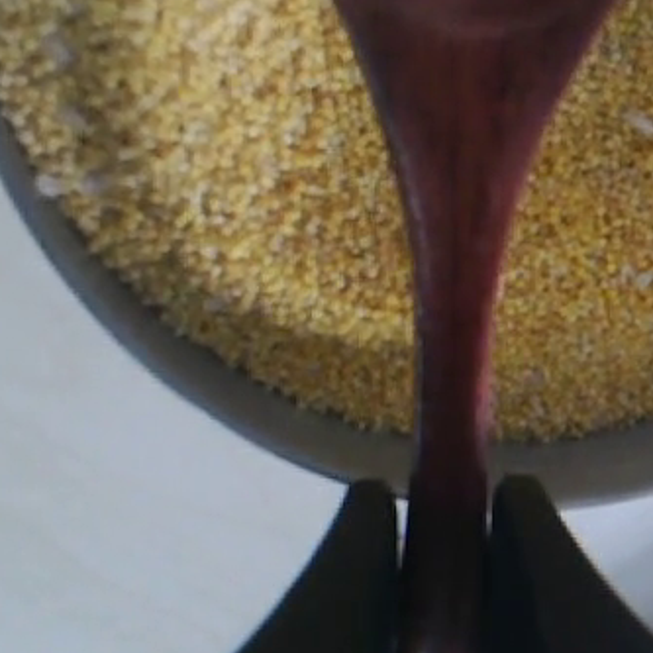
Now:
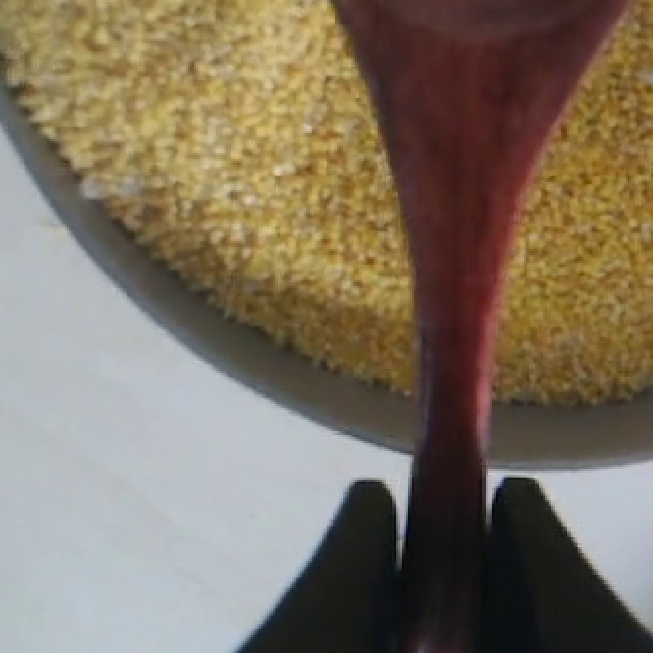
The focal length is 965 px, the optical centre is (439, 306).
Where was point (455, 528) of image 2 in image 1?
moved
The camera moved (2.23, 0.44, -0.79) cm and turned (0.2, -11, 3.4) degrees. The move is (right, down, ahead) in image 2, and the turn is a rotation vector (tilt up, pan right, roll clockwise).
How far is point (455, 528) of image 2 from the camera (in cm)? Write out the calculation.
In image 1: it moved, so can't triangulate
Estimated depth ≈ 10.4 cm
